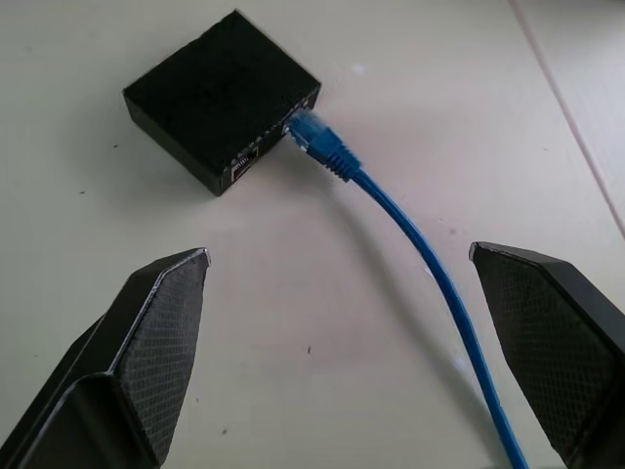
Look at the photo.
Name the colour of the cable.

bright blue

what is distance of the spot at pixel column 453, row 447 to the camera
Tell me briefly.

Roughly 0.132 m.

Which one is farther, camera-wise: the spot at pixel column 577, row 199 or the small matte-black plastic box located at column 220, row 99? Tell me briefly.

the spot at pixel column 577, row 199

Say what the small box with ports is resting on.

a pale, flat surface

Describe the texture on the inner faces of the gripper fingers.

The inner faces have a fine, grid-like texture.

